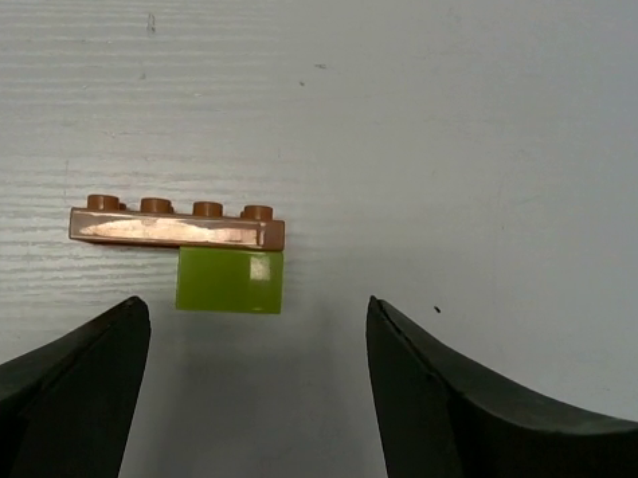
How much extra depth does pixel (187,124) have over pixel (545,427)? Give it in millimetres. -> 123
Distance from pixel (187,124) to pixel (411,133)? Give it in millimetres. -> 85
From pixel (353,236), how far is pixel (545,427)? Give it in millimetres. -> 138
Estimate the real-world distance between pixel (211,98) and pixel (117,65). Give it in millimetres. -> 35
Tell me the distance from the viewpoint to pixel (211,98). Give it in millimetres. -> 191
